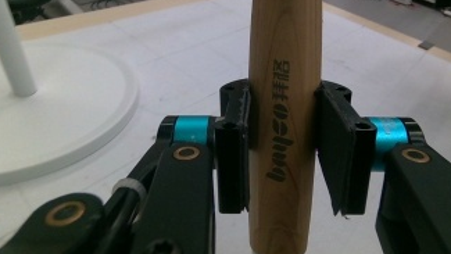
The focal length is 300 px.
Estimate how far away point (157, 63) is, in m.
0.389
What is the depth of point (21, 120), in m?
0.266
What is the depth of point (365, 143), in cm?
7.1
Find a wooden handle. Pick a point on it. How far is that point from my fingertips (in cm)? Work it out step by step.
Where the fingertips would meet: pixel (279, 111), depth: about 11.4 cm
Wooden handle: pixel (285, 36), depth: about 7.9 cm
Ahead = object depth - fingertip depth = 7.9 - 11.4 = -3.5 cm
Right of the fingertips: about -0.1 cm
Down from the fingertips: about -2.2 cm
Distance = sqrt(ahead^2 + right^2 + down^2) = sqrt((-3.5)^2 + (-0.1)^2 + (-2.2)^2) = 4.1 cm
